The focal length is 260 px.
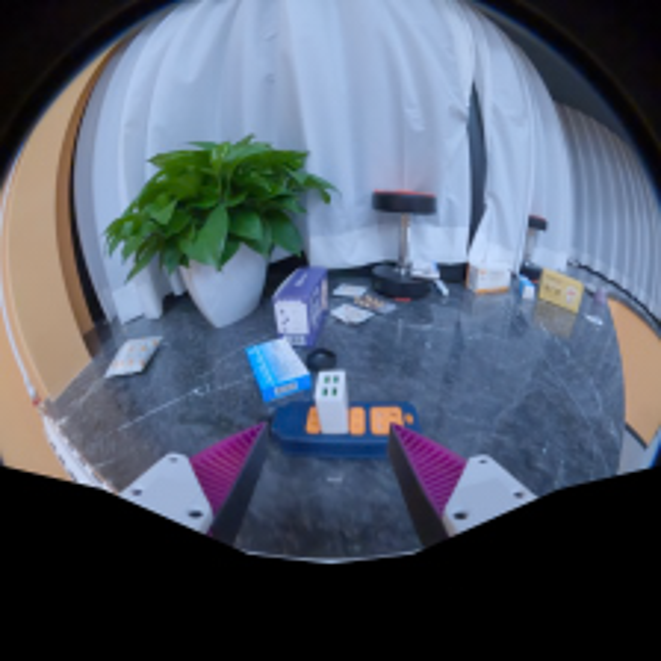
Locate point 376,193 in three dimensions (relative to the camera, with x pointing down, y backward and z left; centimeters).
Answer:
(-33.0, -55.7, -11.0)

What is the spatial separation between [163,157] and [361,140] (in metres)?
0.462

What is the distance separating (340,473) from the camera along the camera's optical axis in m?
0.248

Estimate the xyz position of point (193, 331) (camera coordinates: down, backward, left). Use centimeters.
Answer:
(0.5, -53.1, 31.4)

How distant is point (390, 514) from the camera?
199 millimetres

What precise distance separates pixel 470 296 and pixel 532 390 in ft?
1.260

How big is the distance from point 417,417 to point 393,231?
57.8cm

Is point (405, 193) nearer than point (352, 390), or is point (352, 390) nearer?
point (352, 390)

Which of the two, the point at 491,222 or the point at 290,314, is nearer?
the point at 290,314

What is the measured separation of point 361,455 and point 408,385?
0.490ft

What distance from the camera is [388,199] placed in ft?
1.761

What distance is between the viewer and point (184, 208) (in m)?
0.340

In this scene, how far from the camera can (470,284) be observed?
68.4 centimetres

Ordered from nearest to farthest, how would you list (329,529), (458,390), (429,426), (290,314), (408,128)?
(329,529)
(429,426)
(458,390)
(290,314)
(408,128)

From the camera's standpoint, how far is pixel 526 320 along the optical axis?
521 mm

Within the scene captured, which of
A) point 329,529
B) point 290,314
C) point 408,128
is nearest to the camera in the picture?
point 329,529

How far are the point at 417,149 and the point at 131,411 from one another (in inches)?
32.62

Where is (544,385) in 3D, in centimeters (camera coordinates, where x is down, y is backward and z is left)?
(9.8, -32.5, -37.5)

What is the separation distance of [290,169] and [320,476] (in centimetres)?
53.3

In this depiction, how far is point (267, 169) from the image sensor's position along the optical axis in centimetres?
39.0

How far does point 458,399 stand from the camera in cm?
33.1

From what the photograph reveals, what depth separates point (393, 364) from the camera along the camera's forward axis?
1.361 feet

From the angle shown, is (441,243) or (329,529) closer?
(329,529)
